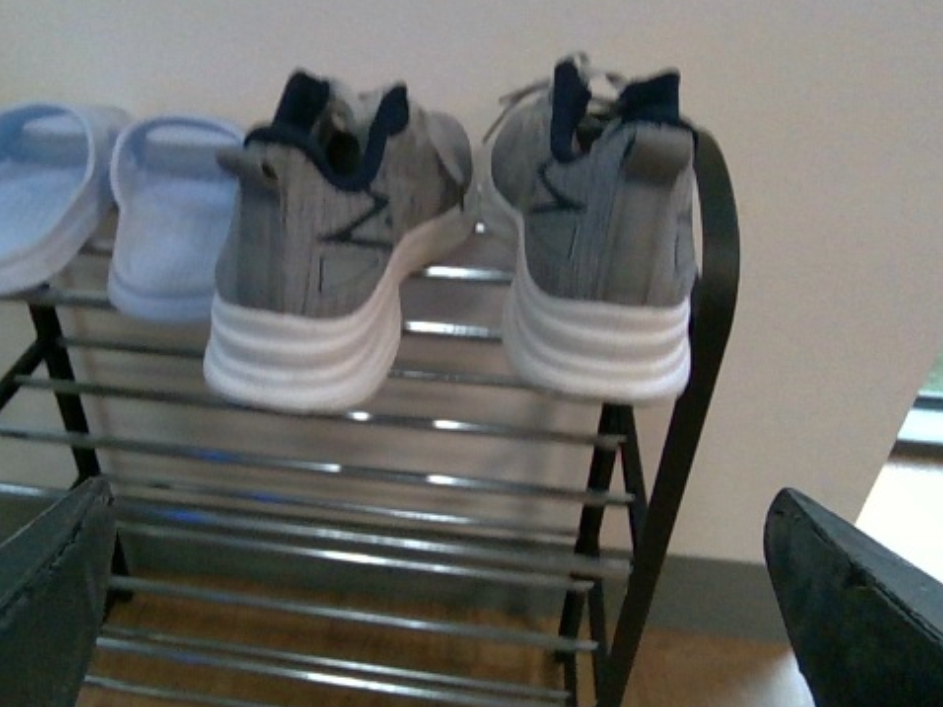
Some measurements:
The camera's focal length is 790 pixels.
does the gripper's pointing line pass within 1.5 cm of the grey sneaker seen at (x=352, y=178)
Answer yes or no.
No.

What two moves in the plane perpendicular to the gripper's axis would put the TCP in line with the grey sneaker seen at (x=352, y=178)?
Left: 1.9 cm, down: 3.2 cm.

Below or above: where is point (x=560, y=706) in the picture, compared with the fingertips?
Below.

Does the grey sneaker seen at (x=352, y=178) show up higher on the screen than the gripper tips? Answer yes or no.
Yes.

